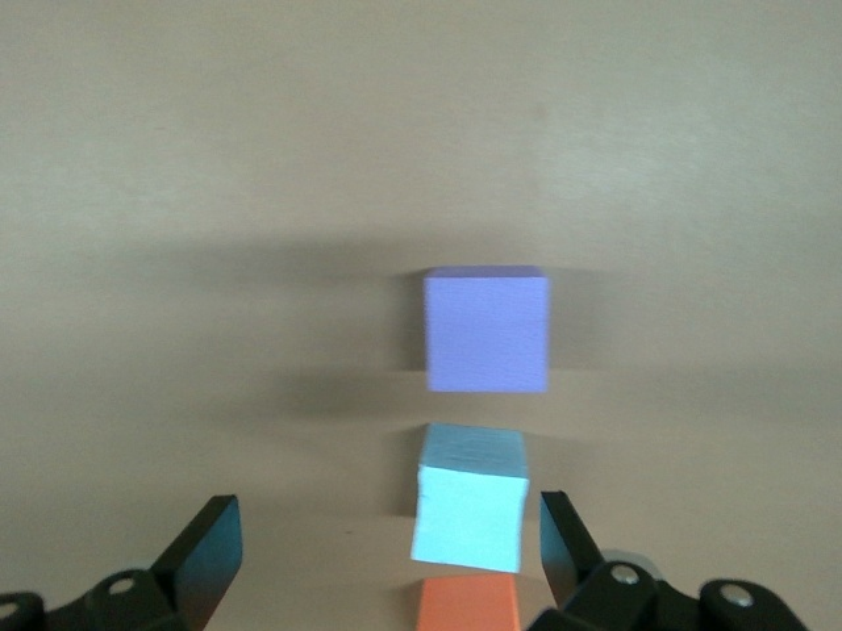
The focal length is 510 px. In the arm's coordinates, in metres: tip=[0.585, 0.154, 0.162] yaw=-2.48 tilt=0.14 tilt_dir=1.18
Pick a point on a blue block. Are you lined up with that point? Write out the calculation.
Blue block: at (471, 500)
Going straight down, the gripper lands at: (436, 363)
Gap right in the picture ≈ 0.023 m
Gap up in the picture ≈ -0.061 m
Picture right, in the arm's axes = (cos(yaw), sin(yaw)) = (cos(-2.48), sin(-2.48)) = (-0.789, -0.614)
Picture up, in the arm's axes = (-sin(yaw), cos(yaw)) = (0.614, -0.789)
Move = gap right × picture right + gap up × picture up = 0.023 × (-0.789, -0.614) + (-0.061) × (0.614, -0.789) = (-0.056, 0.034) m
Goal = tip + move = (0.585, 0.154) + (-0.056, 0.034) = (0.529, 0.188) m
Distance to move = √((-0.056)² + 0.034²) = 0.066 m
Lined up (within 0.02 m)? 0.066 ≥ 0.02, so no
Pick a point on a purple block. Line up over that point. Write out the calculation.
Purple block: at (487, 330)
Going straight down, the gripper lands at: (436, 363)
Gap right in the picture ≈ 0.031 m
Gap up in the picture ≈ 0.035 m
Picture right, in the arm's axes = (cos(yaw), sin(yaw)) = (cos(-2.48), sin(-2.48)) = (-0.789, -0.614)
Picture up, in the arm's axes = (-sin(yaw), cos(yaw)) = (0.614, -0.789)
Move = gap right × picture right + gap up × picture up = 0.031 × (-0.789, -0.614) + 0.035 × (0.614, -0.789) = (-0.003, -0.047) m
Goal = tip + move = (0.585, 0.154) + (-0.003, -0.047) = (0.582, 0.107) m
Distance to move = √((-0.003)² + (-0.047)²) = 0.047 m
Already lined up (within 0.02 m)? 0.047 ≥ 0.02, so no
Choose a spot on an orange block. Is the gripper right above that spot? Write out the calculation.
Orange block: at (469, 605)
Going straight down, the gripper lands at: (436, 363)
Gap right in the picture ≈ 0.022 m
Gap up in the picture ≈ -0.159 m
Picture right, in the arm's axes = (cos(yaw), sin(yaw)) = (cos(-2.48), sin(-2.48)) = (-0.789, -0.614)
Picture up, in the arm's axes = (-sin(yaw), cos(yaw)) = (0.614, -0.789)
Move = gap right × picture right + gap up × picture up = 0.022 × (-0.789, -0.614) + (-0.159) × (0.614, -0.789) = (-0.115, 0.112) m
Goal = tip + move = (0.585, 0.154) + (-0.115, 0.112) = (0.470, 0.266) m
Distance to move = √((-0.115)² + 0.112²) = 0.161 m
Lined up (within 0.02 m)? 0.161 ≥ 0.02, so no
